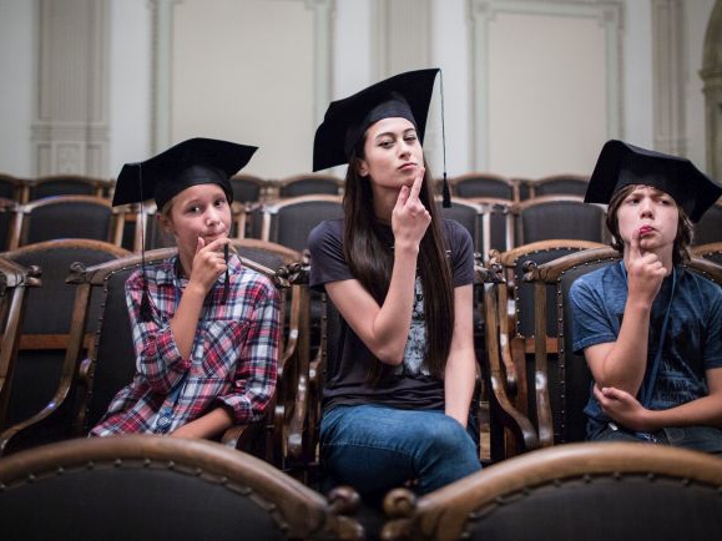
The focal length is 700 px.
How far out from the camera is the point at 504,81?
7.18 m

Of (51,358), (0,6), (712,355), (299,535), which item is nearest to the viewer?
(299,535)

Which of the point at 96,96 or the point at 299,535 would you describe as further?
the point at 96,96

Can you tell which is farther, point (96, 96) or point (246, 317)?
point (96, 96)

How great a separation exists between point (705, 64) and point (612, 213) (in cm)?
668

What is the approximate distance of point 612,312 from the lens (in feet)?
5.07

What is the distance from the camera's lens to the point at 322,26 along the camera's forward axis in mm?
6947

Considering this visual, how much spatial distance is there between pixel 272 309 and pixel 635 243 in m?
0.85

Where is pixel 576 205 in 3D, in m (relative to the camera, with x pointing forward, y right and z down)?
(3.62, 1.14, -0.35)

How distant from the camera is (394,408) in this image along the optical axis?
154cm

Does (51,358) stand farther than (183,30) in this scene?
No

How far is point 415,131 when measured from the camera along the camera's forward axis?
1.63 m

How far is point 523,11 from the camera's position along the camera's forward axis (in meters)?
7.25

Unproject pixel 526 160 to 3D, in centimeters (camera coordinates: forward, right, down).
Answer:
(720, 173, -115)

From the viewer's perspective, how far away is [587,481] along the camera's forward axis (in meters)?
0.72

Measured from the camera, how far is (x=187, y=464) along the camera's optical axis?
78 centimetres

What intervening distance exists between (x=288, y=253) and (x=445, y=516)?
5.28 ft

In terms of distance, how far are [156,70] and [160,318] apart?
223 inches

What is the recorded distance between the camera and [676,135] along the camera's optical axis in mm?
7401

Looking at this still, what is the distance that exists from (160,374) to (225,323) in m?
0.18

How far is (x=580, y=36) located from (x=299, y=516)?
7538mm

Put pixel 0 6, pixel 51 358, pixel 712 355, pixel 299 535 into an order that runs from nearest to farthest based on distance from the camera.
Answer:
pixel 299 535 < pixel 712 355 < pixel 51 358 < pixel 0 6

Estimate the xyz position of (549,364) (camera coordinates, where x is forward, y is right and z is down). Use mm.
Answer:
(2020, 553, 276)
